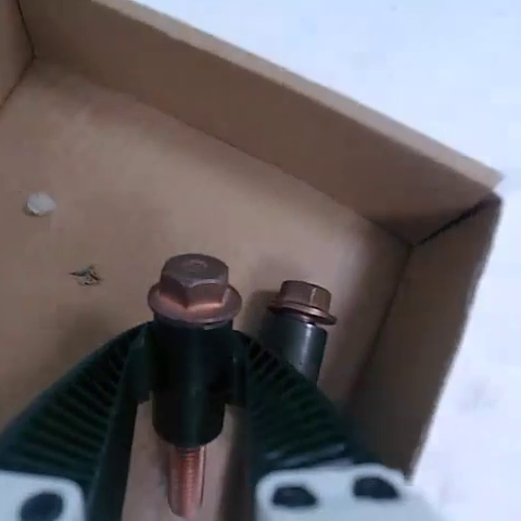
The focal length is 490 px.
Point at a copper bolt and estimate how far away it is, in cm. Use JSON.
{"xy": [193, 291], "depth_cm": 10.8}
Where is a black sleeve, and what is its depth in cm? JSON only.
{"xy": [187, 384], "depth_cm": 11.7}
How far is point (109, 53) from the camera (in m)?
0.15
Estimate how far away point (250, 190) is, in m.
0.16
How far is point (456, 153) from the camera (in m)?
0.13
